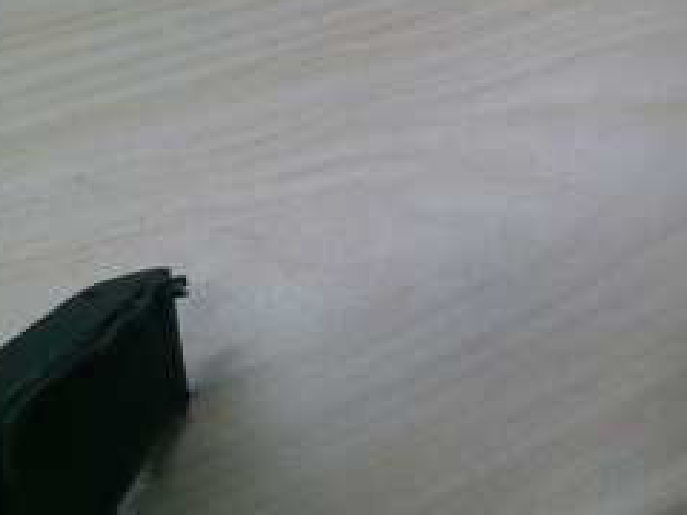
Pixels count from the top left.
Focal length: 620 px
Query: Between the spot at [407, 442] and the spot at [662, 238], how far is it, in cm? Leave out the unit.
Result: 5.7
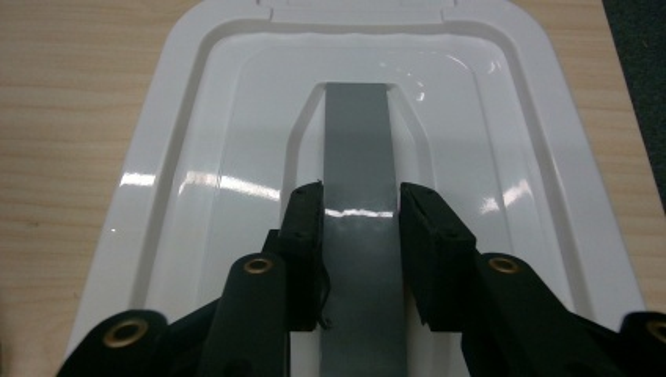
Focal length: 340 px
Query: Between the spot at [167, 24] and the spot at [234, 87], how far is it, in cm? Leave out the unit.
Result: 5.9
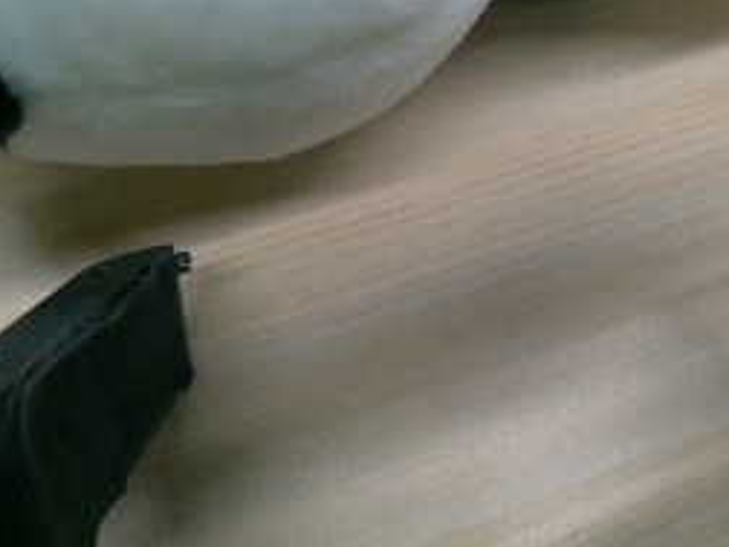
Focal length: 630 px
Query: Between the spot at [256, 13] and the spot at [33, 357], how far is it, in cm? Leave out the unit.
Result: 4.1
